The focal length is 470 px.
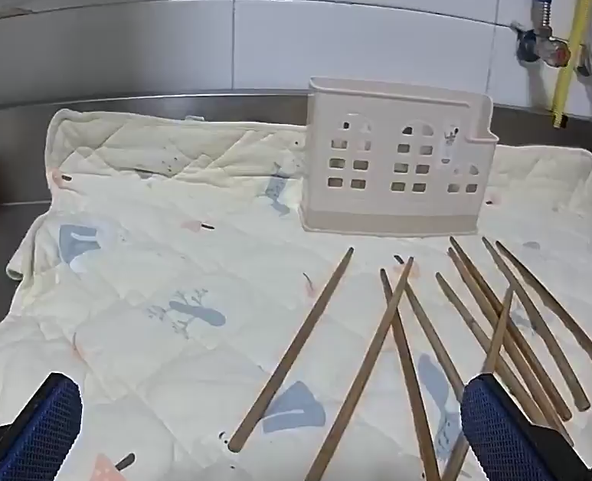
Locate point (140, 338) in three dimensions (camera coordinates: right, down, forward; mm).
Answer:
(-109, 69, 314)

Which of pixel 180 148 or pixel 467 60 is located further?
pixel 467 60

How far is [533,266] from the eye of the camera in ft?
1.419

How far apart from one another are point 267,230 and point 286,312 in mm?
129

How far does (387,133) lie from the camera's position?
419 millimetres

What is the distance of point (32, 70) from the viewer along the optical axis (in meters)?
0.463

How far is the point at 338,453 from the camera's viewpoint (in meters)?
0.245

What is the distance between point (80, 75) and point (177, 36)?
0.397 ft

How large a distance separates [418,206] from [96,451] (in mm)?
362

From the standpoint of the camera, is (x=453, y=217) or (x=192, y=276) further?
(x=453, y=217)

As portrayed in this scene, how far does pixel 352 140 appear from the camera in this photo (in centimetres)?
42.2

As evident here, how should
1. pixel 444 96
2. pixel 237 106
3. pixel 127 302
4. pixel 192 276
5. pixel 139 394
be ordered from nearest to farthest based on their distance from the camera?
pixel 139 394, pixel 127 302, pixel 192 276, pixel 444 96, pixel 237 106

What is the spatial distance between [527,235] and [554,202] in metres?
0.133

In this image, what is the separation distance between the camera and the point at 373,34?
1.695 ft

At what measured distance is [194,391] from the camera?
277 millimetres

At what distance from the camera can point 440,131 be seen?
422 mm

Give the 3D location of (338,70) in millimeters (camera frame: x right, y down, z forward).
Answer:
(52, -201, 533)

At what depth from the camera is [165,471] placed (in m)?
0.223

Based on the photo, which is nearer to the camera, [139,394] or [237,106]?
[139,394]

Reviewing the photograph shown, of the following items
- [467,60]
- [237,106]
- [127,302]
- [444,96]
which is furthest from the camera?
[467,60]

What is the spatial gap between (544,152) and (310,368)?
48.9 centimetres

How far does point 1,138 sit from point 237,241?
31.4cm

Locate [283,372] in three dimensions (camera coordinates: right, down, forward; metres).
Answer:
(-0.007, 0.086, 0.299)
